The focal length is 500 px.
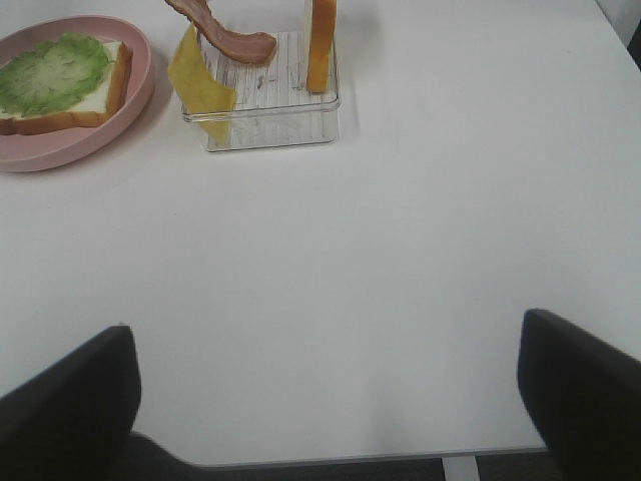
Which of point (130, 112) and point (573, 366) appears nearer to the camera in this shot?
point (573, 366)

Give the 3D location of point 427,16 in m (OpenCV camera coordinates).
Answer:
(0.114, -0.219, 0.537)

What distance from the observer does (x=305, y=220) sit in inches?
15.64

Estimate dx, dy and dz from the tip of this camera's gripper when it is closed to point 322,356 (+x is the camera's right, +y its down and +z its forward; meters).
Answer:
(0.001, 0.058, 0.212)

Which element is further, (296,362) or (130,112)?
(130,112)

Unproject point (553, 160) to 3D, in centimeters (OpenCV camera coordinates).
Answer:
(19.1, -5.0, 41.2)

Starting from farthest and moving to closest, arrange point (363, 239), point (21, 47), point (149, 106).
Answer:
point (21, 47) → point (149, 106) → point (363, 239)

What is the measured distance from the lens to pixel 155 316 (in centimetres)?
36.0

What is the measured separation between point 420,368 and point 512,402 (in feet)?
0.187

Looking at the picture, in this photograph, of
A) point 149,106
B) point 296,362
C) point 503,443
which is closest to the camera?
point 503,443

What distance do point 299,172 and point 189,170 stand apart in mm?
97

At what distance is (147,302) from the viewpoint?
0.367 m

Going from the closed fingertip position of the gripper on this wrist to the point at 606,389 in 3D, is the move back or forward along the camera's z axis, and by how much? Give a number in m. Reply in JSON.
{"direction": "back", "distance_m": 0.032}

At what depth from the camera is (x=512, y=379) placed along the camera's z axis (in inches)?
12.40

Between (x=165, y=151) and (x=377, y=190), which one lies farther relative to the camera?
(x=165, y=151)

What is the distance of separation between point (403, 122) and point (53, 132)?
0.326 meters

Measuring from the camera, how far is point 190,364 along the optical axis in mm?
338

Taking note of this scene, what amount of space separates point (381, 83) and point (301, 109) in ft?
0.372

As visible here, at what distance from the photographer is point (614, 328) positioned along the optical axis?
0.328 metres

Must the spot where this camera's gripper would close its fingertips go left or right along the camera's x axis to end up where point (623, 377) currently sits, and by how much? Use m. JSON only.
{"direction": "right", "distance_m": 0.051}

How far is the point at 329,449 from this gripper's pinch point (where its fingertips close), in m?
0.208

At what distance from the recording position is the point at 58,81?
1.575ft

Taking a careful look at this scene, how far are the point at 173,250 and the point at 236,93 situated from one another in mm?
183

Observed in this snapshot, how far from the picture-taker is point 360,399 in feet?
1.035

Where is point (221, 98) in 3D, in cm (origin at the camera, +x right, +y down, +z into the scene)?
(-9.2, -11.6, 47.2)

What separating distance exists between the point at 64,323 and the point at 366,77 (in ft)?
1.108

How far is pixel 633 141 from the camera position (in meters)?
0.417
